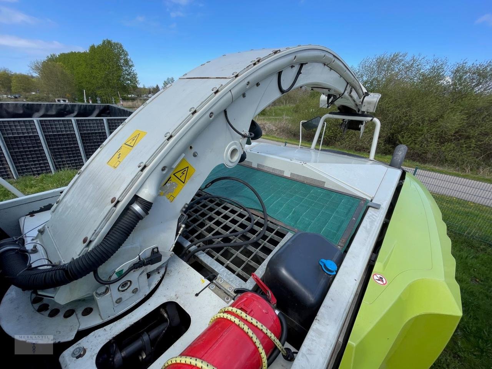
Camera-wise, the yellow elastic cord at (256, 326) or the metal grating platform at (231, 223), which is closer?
the yellow elastic cord
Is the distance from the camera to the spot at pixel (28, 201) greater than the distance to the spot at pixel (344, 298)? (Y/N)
Y
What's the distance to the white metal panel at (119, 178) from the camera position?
99.3 cm
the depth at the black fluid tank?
99.5 cm
